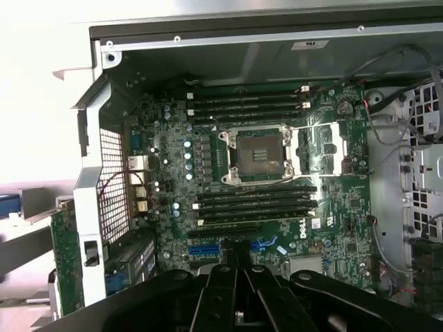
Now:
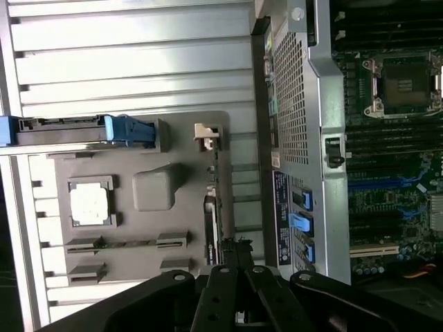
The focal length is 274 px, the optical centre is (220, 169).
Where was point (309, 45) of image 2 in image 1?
[83, 156]
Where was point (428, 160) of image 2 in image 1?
[286, 223]
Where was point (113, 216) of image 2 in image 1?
out of view
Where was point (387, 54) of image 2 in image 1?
[242, 127]
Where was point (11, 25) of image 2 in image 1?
out of view
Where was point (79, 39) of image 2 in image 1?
out of view
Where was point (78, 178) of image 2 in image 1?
out of view
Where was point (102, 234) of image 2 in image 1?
out of view
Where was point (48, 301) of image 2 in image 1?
out of view
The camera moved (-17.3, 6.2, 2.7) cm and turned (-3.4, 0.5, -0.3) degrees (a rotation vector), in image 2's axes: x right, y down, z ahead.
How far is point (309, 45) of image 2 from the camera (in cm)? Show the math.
In image 1: (83, 156)
Lens distortion: small
Corrected for the turn = (83, 156) rotated by (3.4, -0.5, 0.3) degrees = (79, 139)
Shift in x = 79 - 309 = -230 px
Pixels from centre = 79 - 220 = -141 px
Depth = (focal length * move right - pixels from centre * move ahead) / shift = (274 * (-17.3) - (-141) * 2.7) / (-230) = (-4740.2 - (-380.7)) / (-230) = -4359.5 / (-230) = 19.0 cm
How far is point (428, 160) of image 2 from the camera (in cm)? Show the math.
In image 1: (286, 223)
Lens distortion: small
Corrected for the turn = (286, 223) rotated by (3.4, -0.5, 0.3) degrees = (283, 207)
Shift in x = 283 - 428 = -145 px
Pixels from centre = 283 - 220 = 63 px
Depth = (focal length * move right - pixels from centre * move ahead) / shift = (274 * (-17.3) - 63 * 2.7) / (-145) = (-4740.2 - 170.1) / (-145) = -4910.3 / (-145) = 33.9 cm
